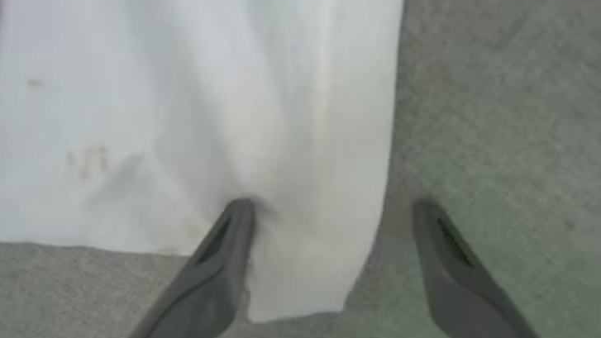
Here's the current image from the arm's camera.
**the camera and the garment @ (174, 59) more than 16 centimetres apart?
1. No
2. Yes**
1

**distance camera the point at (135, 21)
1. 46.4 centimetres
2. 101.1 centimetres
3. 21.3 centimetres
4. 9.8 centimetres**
4

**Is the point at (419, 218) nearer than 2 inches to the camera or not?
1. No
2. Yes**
1

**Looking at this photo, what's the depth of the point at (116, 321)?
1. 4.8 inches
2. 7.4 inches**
1

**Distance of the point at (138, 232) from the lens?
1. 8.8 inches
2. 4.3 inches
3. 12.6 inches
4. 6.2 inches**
2

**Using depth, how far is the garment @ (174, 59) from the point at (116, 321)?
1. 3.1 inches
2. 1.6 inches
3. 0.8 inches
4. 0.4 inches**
1

